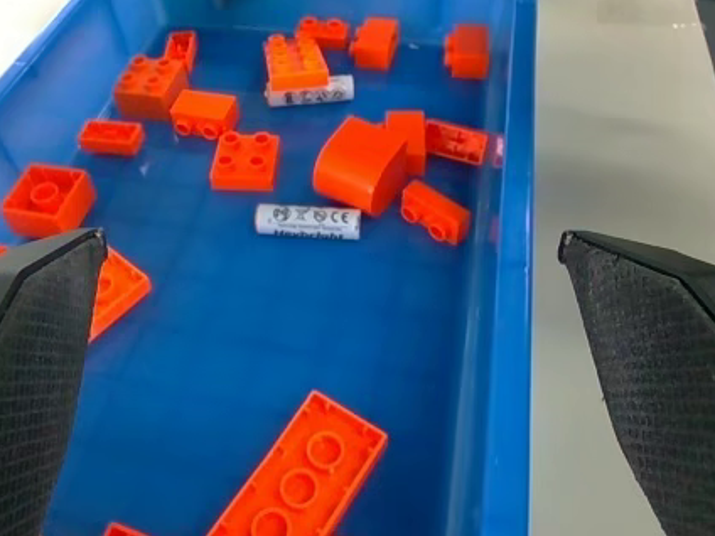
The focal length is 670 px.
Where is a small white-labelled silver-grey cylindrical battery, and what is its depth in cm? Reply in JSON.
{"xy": [275, 219], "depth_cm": 27.6}
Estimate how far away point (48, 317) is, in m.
0.078
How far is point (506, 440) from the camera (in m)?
0.164
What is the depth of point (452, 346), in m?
0.241
